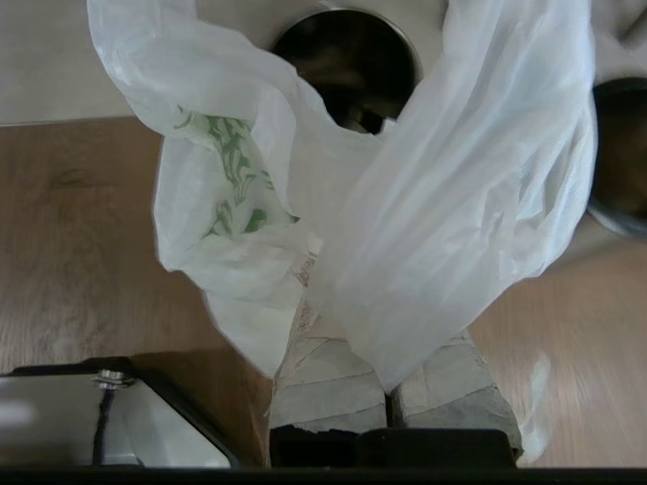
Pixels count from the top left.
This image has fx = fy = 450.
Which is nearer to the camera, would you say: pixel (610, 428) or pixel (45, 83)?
pixel (610, 428)
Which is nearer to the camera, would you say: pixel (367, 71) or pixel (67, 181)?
pixel (367, 71)
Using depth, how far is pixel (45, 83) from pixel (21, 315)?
44.0 cm
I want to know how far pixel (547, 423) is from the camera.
73.7 cm
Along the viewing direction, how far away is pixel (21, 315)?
76.6 cm
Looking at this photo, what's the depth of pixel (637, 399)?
74.8 cm
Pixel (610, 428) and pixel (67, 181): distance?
104.2 cm
